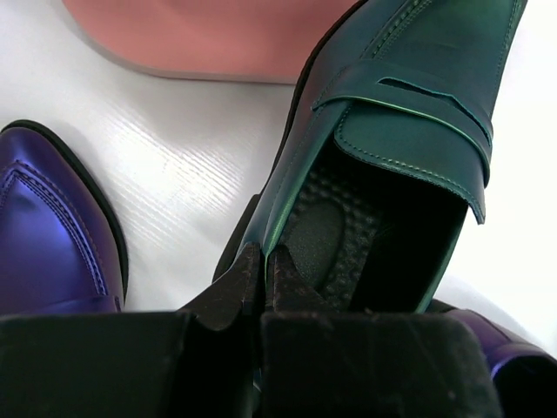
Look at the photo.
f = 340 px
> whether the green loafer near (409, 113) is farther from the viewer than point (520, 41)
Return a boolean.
False
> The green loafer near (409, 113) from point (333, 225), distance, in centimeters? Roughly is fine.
Looks like 9 centimeters.
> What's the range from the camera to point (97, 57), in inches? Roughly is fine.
Looks like 11 inches.
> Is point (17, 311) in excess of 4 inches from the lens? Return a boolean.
True
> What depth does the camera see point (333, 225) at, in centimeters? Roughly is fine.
The depth is 20 centimeters.
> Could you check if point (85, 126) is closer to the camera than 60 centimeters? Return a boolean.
True
